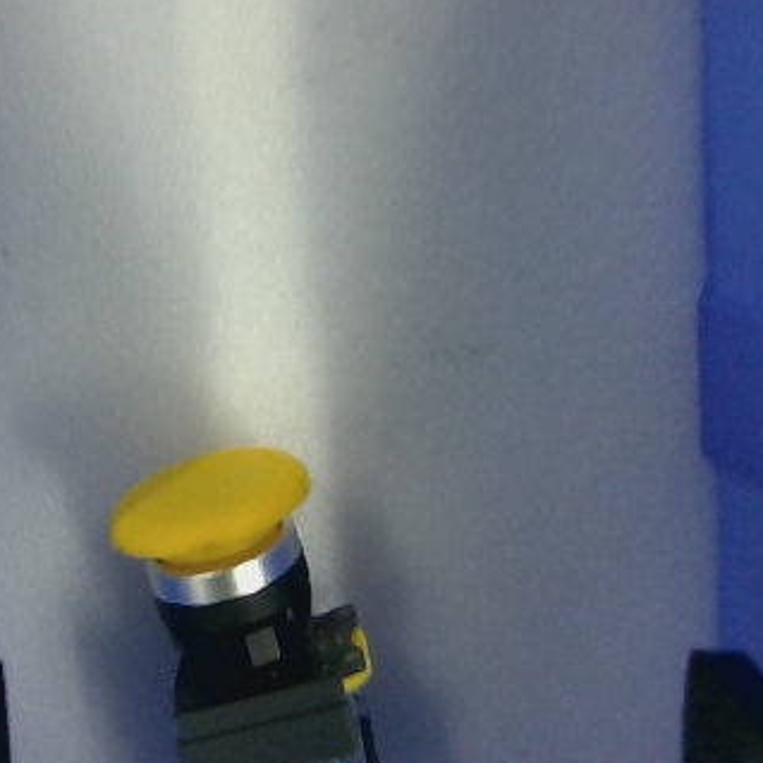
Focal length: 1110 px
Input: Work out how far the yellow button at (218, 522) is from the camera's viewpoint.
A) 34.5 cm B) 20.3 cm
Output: B
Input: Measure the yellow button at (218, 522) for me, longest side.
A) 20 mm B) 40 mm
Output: B
